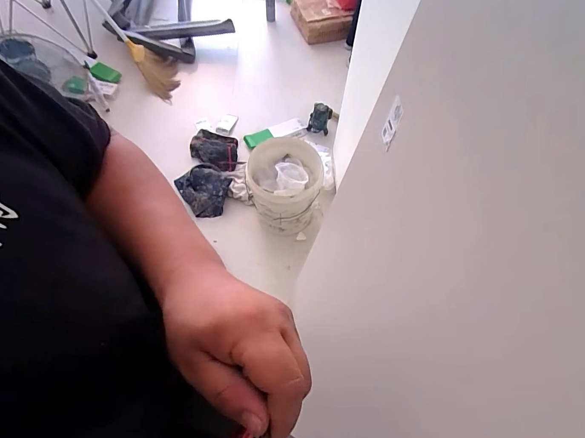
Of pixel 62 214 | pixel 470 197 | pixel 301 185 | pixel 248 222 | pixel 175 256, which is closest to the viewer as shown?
pixel 62 214

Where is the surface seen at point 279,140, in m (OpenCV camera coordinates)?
(-0.053, -0.335, 1.441)

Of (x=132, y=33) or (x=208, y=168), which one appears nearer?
(x=208, y=168)

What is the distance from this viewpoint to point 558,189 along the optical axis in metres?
0.588

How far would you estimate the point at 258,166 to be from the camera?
1409mm

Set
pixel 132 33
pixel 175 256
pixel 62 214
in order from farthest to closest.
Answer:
pixel 132 33 → pixel 175 256 → pixel 62 214

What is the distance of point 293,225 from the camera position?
1513mm

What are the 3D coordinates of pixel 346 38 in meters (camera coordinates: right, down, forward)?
(0.351, -1.167, 2.201)

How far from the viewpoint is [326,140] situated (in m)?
1.855

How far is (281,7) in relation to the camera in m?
2.308

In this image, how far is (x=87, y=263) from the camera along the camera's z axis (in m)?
0.234

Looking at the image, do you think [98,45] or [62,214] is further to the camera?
[98,45]

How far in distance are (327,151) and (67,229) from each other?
5.405 feet

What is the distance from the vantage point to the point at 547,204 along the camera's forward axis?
0.609 metres

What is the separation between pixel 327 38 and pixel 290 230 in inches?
56.97

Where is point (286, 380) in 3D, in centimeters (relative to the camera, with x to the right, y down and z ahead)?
(-0.4, 9.6, 20.1)

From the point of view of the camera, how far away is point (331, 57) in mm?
2196

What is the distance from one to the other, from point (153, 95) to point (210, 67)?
0.391 metres

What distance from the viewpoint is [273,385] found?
199 mm

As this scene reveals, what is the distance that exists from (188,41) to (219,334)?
236.2cm

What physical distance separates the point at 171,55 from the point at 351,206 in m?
1.900

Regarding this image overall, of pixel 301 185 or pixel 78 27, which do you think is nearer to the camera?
pixel 301 185

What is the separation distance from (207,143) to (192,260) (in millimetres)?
1596
